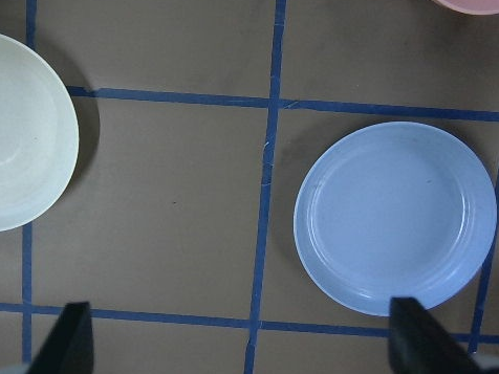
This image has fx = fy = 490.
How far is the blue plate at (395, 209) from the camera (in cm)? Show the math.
Real size: about 20.0 cm
Opposite edges: (295, 234), (495, 200)
Size in pixels = sqrt((495 - 295)^2 + (234 - 200)^2) = 203 px
Depth = focal length * real size / size in pixels = 490 * 20.0 / 203 = 48.3 cm
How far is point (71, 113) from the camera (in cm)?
47.4
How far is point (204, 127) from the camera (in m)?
0.498
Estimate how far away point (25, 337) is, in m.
0.537
